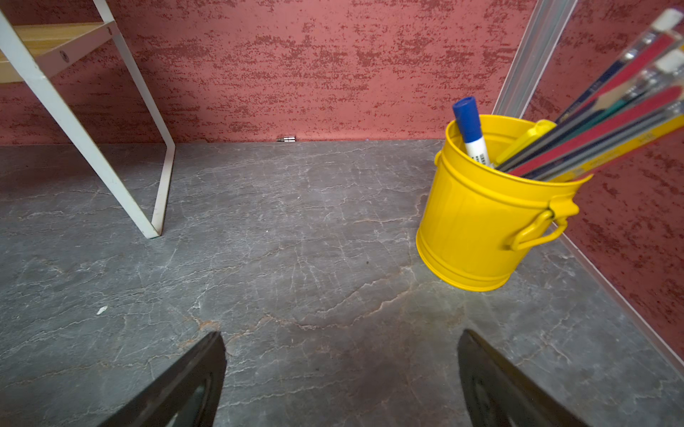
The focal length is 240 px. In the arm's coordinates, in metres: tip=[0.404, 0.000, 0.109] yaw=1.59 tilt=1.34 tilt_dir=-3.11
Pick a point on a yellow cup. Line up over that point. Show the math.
Yellow cup: pixel (481, 221)
Going straight down, the gripper lands at: (341, 414)
Error right in the picture ~ 0.103 m
Error up in the picture ~ 0.090 m
Picture right, in the arm's axes = (cos(yaw), sin(yaw)) = (cos(1.59), sin(1.59)) = (-0.019, 1.000)
Picture up, in the arm's axes = (-sin(yaw), cos(yaw)) = (-1.000, -0.019)
Move = error right * picture right + error up * picture up = 0.103 * (-0.019, 1.000) + 0.090 * (-1.000, -0.019) = (-0.092, 0.101) m
New position = tip + move = (0.404, 0.000) + (-0.092, 0.101) = (0.312, 0.101) m
Distance to move = sqrt((-0.092)**2 + 0.101**2) = 0.137 m
Lined up to begin with (within 0.02 m)? 0.137 >= 0.02, so no
